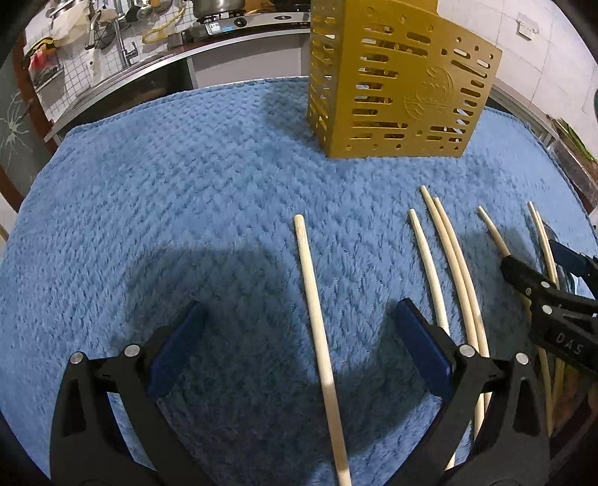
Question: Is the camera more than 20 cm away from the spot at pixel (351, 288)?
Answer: No.

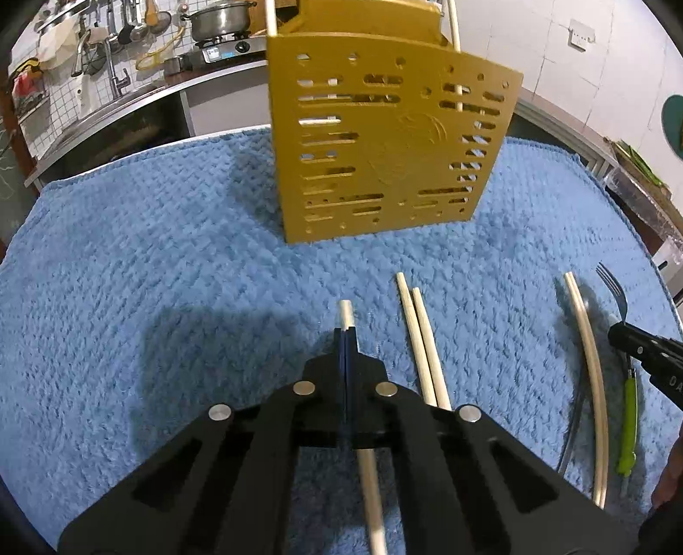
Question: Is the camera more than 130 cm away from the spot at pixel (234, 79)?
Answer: No.

